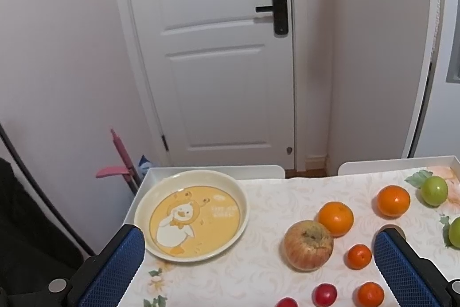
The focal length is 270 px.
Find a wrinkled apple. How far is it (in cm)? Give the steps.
Position in the image: (307, 243)
Edge pixels: (282, 245), (333, 245)
Apparent span = 333 - 282 = 51 px
Real span ≈ 6.8 cm
Distance = focal length × real span / apparent span = 270 × 6.8 / 51 = 36.0 cm
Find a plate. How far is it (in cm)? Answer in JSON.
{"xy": [192, 215], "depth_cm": 45.3}
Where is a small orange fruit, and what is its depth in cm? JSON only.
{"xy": [334, 215], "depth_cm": 39.0}
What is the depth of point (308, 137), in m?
1.49
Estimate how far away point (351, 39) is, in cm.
87.6
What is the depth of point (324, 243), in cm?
34.2
